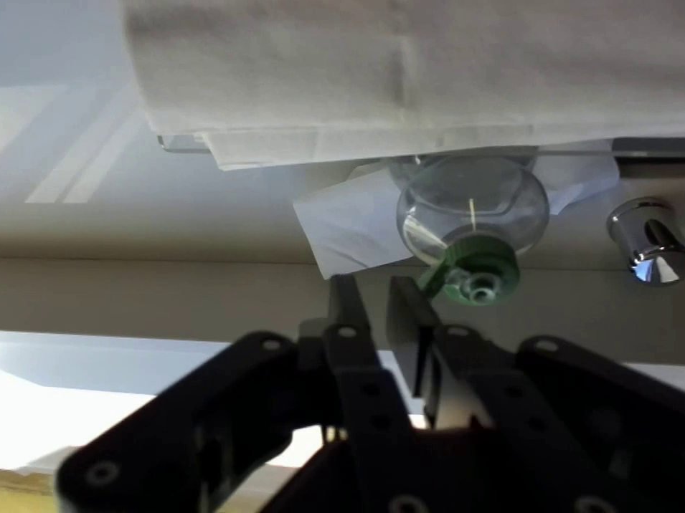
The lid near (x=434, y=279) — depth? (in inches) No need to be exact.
About 9 in.
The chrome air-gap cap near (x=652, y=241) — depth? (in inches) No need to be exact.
About 15 in.
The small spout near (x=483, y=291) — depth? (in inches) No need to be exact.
About 8 in.
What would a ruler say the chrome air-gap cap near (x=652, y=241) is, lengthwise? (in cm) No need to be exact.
About 7 cm.
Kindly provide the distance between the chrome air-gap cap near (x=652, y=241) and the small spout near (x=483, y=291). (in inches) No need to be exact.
About 11 in.
